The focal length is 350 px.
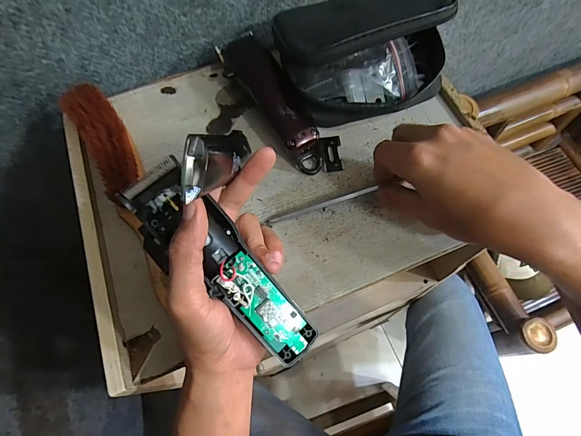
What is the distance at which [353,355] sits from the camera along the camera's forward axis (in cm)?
110.5

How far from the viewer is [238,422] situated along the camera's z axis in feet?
0.903

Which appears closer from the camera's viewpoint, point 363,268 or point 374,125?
point 363,268

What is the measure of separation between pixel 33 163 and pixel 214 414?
16.96 inches

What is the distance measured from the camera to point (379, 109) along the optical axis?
1.131 ft

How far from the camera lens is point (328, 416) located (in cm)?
92.4

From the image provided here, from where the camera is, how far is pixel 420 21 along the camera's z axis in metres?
0.288

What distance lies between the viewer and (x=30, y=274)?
0.577 metres

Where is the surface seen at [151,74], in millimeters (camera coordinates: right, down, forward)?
(-165, -173, 437)

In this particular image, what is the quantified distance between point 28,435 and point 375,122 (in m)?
0.583

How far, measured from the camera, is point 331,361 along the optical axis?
110.1 centimetres

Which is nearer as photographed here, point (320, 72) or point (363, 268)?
point (363, 268)

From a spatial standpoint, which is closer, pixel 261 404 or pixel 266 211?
pixel 266 211

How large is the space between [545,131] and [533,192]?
0.864 meters

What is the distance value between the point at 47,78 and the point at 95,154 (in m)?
0.132

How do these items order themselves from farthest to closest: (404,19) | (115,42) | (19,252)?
(19,252) > (115,42) > (404,19)

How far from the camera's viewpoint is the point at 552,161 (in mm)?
955

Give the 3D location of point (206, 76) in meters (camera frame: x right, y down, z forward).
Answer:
(-0.095, -0.162, 0.411)

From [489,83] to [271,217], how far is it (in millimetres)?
653

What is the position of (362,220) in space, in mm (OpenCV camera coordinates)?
(70, 3, 328)

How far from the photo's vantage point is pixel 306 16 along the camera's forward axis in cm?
34.0

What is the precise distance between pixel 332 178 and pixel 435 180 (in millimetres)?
126

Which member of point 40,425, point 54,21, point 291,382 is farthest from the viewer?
point 291,382
